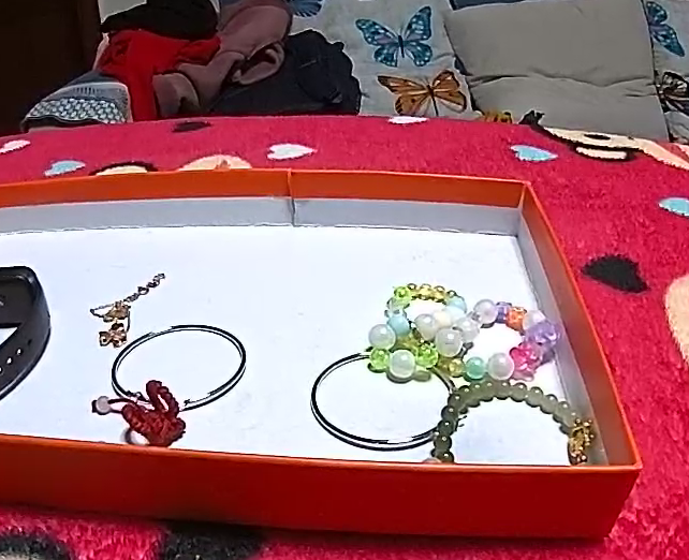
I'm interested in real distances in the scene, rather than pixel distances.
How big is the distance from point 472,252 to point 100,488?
203 millimetres

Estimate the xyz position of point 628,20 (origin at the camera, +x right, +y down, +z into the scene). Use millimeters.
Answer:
(788, -756, 1639)

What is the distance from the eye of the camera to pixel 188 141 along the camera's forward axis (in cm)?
47.5

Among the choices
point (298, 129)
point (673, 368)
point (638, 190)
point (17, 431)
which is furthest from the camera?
point (298, 129)

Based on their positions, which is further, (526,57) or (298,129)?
(526,57)

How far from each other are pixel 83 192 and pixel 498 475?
0.876ft

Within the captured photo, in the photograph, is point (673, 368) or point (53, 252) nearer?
point (673, 368)

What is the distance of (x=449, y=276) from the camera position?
11.39 inches

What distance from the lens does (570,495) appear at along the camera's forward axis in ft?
0.515

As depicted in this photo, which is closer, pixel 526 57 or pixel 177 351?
pixel 177 351

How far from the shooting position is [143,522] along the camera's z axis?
0.173 meters

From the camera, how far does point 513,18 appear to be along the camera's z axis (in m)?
1.668

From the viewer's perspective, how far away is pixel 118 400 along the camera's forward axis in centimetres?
21.2

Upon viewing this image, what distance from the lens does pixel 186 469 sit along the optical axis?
6.26 inches

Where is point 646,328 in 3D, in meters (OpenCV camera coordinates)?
(0.130, 0.017, 0.263)

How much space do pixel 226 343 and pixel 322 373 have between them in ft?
0.137

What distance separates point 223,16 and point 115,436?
162.5 centimetres

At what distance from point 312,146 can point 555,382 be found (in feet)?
0.903

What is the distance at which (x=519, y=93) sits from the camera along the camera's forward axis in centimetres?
166.0

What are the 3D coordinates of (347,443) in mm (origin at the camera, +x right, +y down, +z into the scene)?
(1, 51, 200)

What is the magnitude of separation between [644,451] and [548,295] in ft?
0.261

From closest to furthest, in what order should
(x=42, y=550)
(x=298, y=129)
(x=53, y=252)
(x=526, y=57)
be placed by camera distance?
(x=42, y=550), (x=53, y=252), (x=298, y=129), (x=526, y=57)

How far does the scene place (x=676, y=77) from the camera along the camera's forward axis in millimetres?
1622
